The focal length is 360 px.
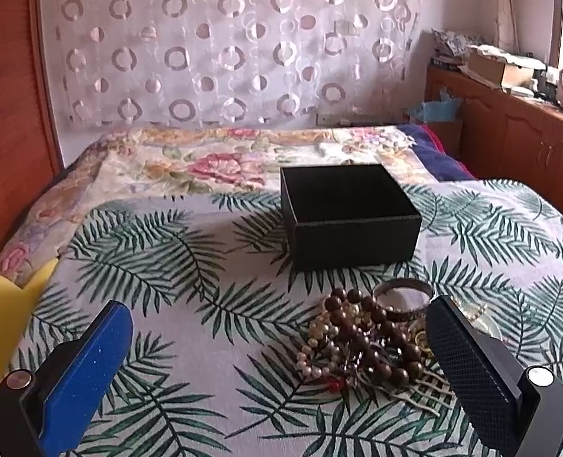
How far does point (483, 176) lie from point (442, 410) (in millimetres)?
1861

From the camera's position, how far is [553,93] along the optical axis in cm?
142.2

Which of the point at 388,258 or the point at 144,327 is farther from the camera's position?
the point at 388,258

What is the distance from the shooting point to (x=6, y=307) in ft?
1.544

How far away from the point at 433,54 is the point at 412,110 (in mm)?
538

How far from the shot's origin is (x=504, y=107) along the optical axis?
1.504 m

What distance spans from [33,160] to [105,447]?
1.171 m

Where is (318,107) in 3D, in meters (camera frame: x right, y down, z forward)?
(0.238, -0.765, 2.210)

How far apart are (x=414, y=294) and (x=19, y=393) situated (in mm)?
333

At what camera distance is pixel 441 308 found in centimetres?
10.0

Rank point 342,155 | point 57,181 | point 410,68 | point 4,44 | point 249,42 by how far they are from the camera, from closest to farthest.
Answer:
point 4,44
point 57,181
point 342,155
point 249,42
point 410,68

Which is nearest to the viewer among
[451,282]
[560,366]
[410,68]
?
[560,366]

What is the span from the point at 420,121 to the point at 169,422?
199.6 cm

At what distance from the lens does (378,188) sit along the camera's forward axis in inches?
17.39

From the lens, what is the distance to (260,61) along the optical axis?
2.003m

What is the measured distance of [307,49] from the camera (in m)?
1.999

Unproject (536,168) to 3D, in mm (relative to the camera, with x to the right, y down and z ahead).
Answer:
(1177, -253, 1362)

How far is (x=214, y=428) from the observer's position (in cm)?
22.3

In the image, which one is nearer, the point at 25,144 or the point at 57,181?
the point at 25,144

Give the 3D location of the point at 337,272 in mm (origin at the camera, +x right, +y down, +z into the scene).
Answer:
(56, 45, 364)

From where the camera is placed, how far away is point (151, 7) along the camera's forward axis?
1.716m

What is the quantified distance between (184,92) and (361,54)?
1125 millimetres
